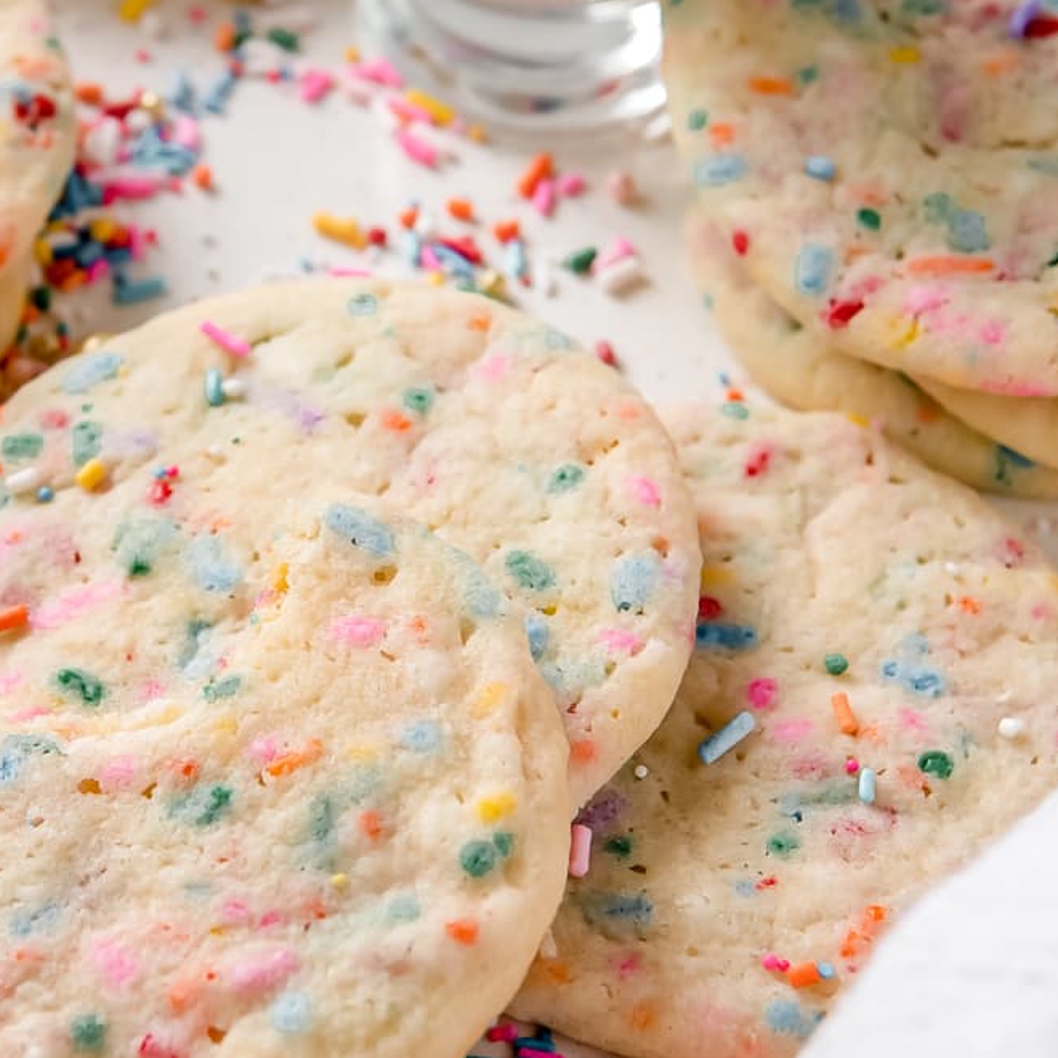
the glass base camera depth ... 45.6 cm.
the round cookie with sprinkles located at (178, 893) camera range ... 37.1 cm.
